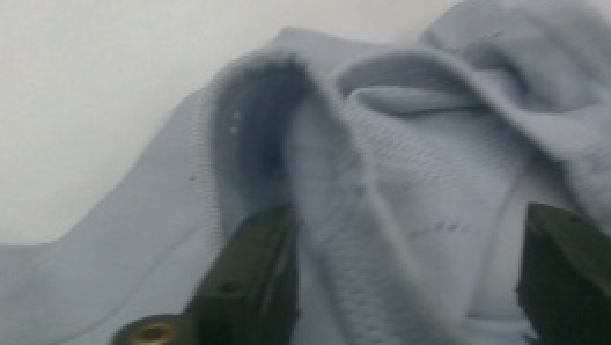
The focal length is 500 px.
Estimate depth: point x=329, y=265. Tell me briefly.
4.3 in from the camera.
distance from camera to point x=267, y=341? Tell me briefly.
Estimated at 3.0 in.
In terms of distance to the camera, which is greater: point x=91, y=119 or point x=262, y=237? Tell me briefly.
Point x=91, y=119 is further.
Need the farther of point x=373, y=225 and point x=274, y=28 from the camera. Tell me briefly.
My answer is point x=274, y=28.
